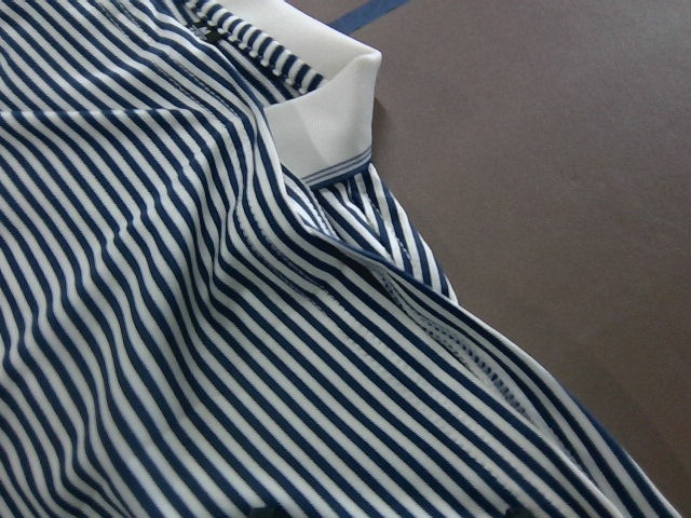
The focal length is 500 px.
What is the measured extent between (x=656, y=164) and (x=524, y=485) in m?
0.131

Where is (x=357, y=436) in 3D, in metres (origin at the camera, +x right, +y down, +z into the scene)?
(0.003, 0.057, 0.158)

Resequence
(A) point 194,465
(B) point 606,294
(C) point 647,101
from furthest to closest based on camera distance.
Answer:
(C) point 647,101 > (B) point 606,294 > (A) point 194,465

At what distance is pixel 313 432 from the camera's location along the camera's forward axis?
0.523 ft

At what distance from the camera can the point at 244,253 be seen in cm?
16.9

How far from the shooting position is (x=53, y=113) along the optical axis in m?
0.192

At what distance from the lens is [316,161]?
183 millimetres

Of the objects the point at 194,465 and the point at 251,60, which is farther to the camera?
the point at 251,60

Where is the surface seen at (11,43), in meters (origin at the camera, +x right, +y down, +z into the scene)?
(-0.142, -0.091, 0.210)

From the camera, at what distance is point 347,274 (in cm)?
17.2

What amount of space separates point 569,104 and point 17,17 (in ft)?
0.771

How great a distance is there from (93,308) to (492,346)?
0.135m

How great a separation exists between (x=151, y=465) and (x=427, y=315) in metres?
0.099

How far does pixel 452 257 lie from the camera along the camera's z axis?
18.4 centimetres

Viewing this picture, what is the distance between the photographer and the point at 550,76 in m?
0.206

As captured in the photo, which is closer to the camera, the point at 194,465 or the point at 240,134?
the point at 194,465

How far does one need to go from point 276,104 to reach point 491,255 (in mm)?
102

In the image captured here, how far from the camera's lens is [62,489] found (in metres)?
0.156

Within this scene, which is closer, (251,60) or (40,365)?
(40,365)

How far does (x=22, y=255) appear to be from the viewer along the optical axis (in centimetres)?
18.4

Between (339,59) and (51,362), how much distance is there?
0.152 metres

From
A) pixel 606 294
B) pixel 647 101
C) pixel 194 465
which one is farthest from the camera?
pixel 647 101

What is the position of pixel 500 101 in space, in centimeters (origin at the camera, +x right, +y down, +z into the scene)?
(6.2, -6.3, 20.3)
